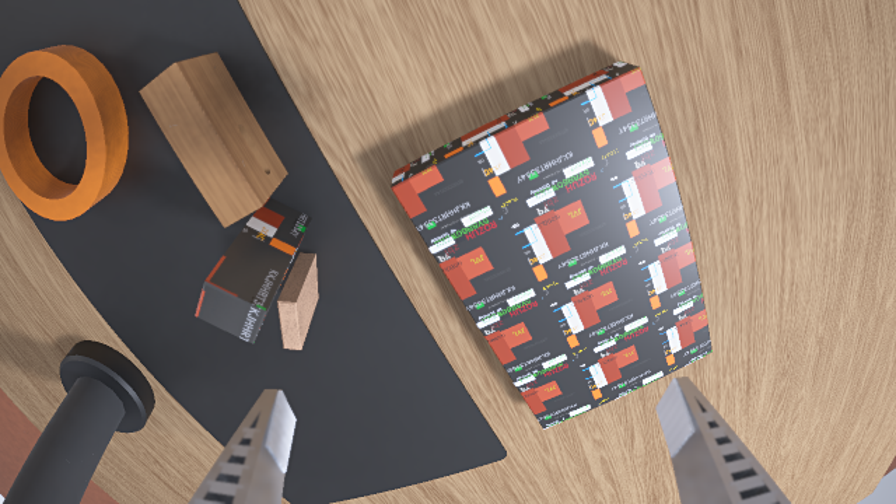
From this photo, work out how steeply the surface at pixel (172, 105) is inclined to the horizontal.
Roughly 0°.

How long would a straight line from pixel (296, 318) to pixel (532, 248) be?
Roughly 0.13 m.

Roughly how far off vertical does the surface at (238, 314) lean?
Roughly 90°.

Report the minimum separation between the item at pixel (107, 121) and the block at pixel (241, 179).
Roughly 0.05 m.

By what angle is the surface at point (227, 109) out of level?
Roughly 90°.

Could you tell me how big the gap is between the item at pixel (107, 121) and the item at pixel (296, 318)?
Roughly 0.12 m.

